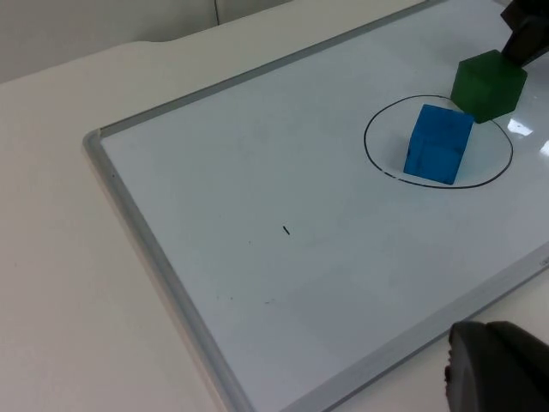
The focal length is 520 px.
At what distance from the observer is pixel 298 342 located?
16.21 inches

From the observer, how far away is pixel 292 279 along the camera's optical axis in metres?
0.450

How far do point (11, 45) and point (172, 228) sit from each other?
351mm

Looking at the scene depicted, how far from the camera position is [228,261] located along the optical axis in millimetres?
465

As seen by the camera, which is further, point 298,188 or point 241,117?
point 241,117

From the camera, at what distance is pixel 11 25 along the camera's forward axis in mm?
633

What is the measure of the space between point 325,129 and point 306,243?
0.517 ft

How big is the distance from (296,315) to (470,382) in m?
0.331

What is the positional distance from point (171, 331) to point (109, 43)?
1.496 feet

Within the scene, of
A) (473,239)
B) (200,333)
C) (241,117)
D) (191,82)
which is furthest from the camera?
(191,82)

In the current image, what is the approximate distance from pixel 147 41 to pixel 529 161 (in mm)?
496

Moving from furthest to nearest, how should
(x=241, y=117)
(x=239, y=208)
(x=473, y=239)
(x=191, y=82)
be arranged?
(x=191, y=82), (x=241, y=117), (x=239, y=208), (x=473, y=239)

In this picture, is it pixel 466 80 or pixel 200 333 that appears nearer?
pixel 200 333

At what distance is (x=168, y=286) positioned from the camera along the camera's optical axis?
1.483ft

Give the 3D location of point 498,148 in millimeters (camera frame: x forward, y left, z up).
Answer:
(540, -225, 67)

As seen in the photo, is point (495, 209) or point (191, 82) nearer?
point (495, 209)

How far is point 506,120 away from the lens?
0.568m

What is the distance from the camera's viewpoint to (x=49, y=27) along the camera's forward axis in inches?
25.88

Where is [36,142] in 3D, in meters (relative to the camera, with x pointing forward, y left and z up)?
(0.584, 0.266, 0.079)

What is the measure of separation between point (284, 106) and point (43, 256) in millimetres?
300

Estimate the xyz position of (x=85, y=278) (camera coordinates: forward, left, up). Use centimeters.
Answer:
(46.1, 16.8, -5.5)

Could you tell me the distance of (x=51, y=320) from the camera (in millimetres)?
436

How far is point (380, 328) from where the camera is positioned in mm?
417
